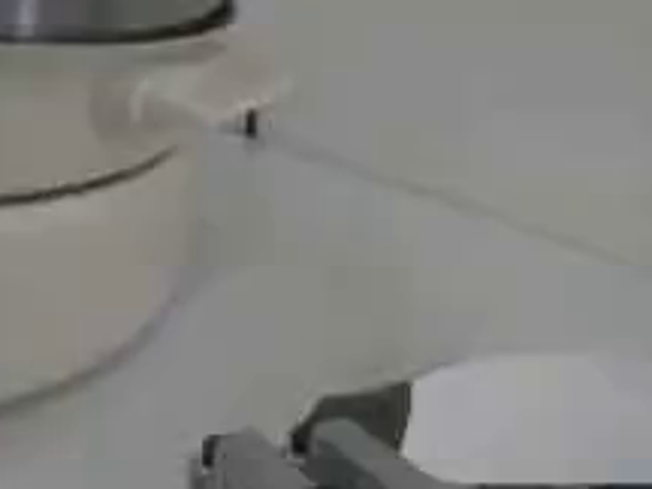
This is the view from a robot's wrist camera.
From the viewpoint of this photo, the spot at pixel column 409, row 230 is 64 cm away.
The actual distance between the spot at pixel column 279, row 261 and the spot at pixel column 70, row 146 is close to 22 cm.
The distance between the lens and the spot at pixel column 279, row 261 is 57 cm.
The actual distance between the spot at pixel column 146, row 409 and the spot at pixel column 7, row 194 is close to 11 cm.
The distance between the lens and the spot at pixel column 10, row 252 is 37 cm.
